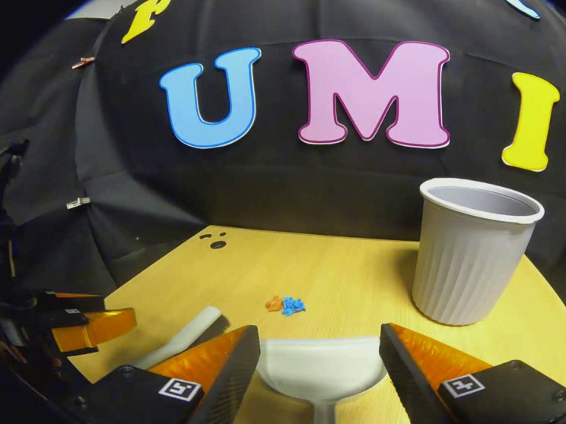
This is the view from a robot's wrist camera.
Distance between the surface at 390,348 and the surface at 198,137 please
Roughly is fine.

~72 cm.

Distance between the white ribbed garbage bin at 472,252 and the white dustpan at 321,370 please
Roughly is fine.

~29 cm.

Distance between the surface at 319,126 and the surface at 339,312 please
Roughly is fine.

~46 cm.

Distance between the surface at 234,278 and the surface at 522,240 please
Roughly is fine.

~58 cm.

Give me the depth of the white ribbed garbage bin at 472,252. Roughly is fine.

~25 cm.

From the camera, how far is the white dustpan at 321,370? Roughly is fine.

~28 cm.

